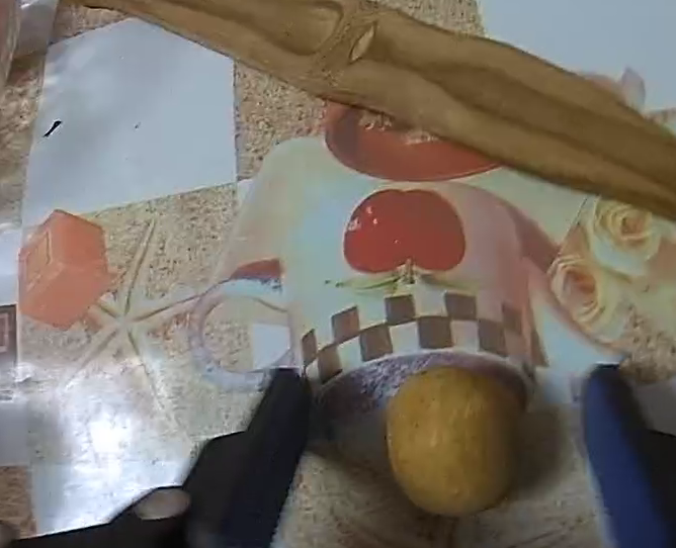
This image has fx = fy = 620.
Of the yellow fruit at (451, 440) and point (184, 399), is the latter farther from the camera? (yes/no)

Yes.

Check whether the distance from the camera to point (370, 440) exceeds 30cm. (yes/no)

No.

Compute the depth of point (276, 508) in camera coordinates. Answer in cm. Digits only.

9.8

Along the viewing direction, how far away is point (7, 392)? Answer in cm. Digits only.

14.7

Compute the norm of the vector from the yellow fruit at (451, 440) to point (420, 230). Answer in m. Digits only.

0.051

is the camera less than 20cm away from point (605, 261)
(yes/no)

Yes.

